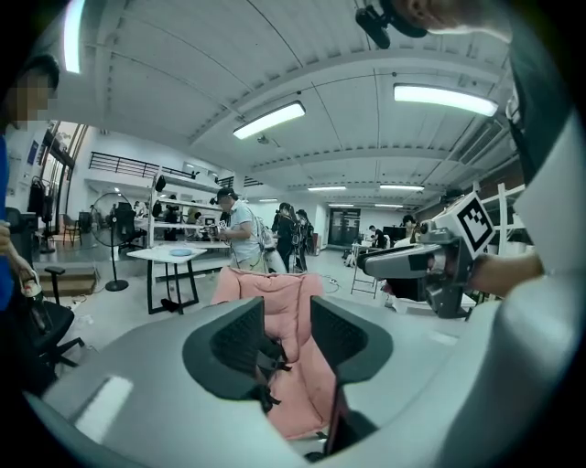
The surface at (378, 320) sits 0.06 meters from the camera.
Of the pink chair seen at (286, 301) and the surface at (237, 155), the one sitting further away is the surface at (237, 155).
Measured from the camera, the closer of the surface at (406, 186) and the surface at (287, 112) is the surface at (287, 112).
